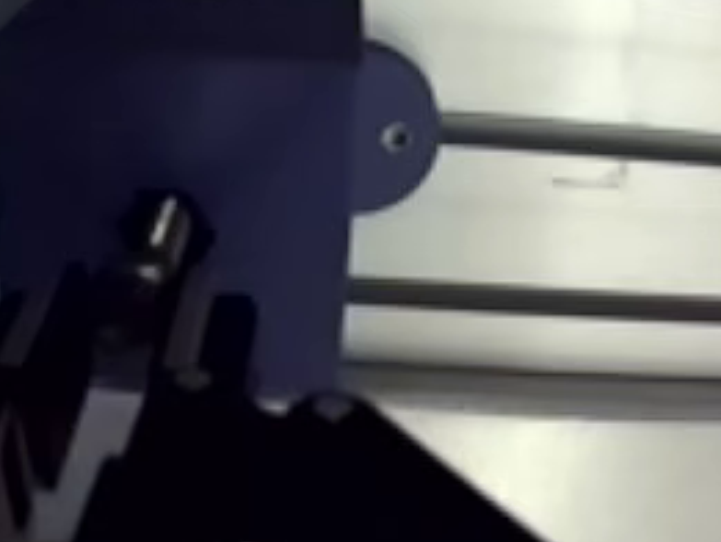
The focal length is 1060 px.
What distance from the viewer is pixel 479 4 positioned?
25.8 centimetres

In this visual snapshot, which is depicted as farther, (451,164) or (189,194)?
(451,164)

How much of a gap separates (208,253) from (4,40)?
60 millimetres

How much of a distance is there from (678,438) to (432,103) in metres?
0.131

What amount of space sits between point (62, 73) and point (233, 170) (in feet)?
0.126

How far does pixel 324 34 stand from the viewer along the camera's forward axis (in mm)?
213

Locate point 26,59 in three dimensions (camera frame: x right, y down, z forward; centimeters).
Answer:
(-6.5, -4.1, 19.5)

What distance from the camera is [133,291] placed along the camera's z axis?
176 mm

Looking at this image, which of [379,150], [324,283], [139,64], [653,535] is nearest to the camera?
[139,64]

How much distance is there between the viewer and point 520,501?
1.054ft

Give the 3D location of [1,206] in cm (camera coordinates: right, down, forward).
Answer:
(-7.3, -1.3, 20.7)

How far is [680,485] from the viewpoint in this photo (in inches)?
12.56

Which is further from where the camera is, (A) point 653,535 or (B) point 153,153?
(A) point 653,535

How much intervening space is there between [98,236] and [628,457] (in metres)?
0.181

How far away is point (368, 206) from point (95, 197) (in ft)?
0.279

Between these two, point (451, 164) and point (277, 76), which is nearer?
point (277, 76)

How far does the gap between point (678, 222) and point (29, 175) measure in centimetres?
17.5

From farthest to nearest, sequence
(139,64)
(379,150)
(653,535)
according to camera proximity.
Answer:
(653,535), (379,150), (139,64)

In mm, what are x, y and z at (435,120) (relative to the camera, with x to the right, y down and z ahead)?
(19, -38, 265)

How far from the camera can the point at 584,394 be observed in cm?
31.0

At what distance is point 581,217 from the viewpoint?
0.938ft

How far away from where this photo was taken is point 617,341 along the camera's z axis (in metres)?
0.306

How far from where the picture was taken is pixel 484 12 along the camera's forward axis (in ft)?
0.851
